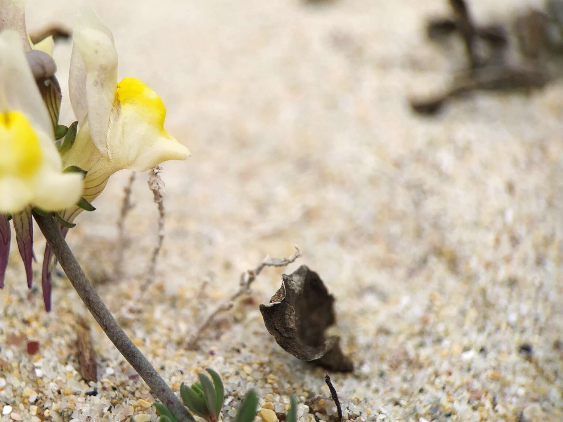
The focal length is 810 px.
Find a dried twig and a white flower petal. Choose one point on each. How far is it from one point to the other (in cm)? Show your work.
Dried twig: pixel (158, 202), depth ≈ 10.4 cm
White flower petal: pixel (93, 75), depth ≈ 8.7 cm
Offset in the image plane ≈ 1.5 cm
Depth offset = 10.4 - 8.7 = 1.7 cm
Distance = √(offset in the image plane² + depth offset²) = √(1.5² + 1.7²) = 2.3 cm
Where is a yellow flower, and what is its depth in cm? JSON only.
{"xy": [112, 113], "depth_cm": 8.9}
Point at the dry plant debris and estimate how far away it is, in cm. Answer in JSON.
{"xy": [239, 293], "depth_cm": 10.9}
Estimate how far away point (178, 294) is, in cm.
12.6
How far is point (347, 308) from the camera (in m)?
0.126
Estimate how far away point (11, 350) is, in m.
0.106
